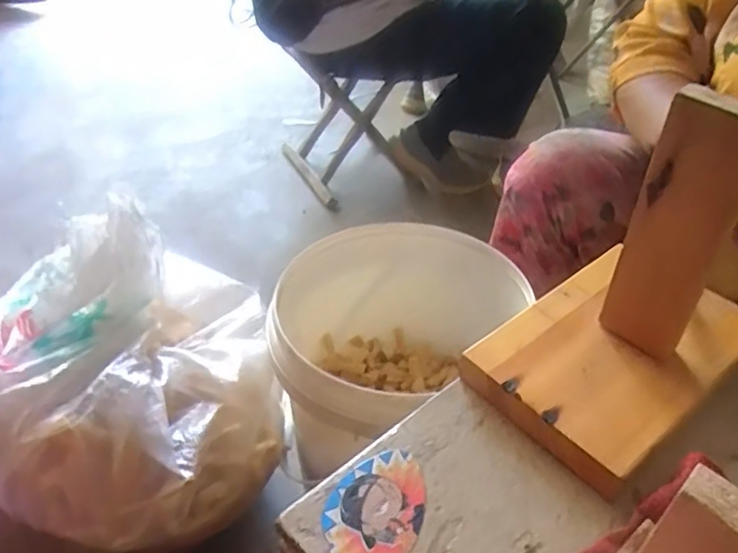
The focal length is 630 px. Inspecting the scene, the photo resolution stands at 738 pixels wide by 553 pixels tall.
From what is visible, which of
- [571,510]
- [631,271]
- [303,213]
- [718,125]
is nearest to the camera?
[718,125]

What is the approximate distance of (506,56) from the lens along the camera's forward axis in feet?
4.523

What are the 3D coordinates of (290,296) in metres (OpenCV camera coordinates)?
(-0.091, 0.023, 0.747)

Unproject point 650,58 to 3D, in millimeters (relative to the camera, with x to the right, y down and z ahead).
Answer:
(321, -249, 702)

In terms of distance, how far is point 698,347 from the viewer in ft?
1.493

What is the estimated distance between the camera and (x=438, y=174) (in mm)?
1460

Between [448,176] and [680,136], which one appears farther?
[448,176]

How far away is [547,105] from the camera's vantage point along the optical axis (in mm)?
1566

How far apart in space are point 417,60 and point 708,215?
1.086 m

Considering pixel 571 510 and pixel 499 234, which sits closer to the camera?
pixel 571 510

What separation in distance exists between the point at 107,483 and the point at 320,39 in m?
1.006

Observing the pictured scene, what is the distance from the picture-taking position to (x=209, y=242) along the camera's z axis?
1.279 m

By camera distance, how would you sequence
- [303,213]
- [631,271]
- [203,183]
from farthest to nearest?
[203,183] > [303,213] > [631,271]

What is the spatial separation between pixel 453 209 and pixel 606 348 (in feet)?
3.374

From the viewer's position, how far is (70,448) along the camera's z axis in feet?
1.853

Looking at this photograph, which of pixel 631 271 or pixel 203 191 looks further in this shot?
pixel 203 191

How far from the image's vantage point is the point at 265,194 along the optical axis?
1452 mm

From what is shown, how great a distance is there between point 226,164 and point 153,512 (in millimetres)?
1181

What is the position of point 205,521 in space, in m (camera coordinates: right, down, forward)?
(-0.151, 0.228, 0.600)

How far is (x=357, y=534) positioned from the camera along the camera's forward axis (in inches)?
14.84

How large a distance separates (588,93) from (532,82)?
85.7cm

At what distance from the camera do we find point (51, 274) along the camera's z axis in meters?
0.738

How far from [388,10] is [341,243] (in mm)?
752
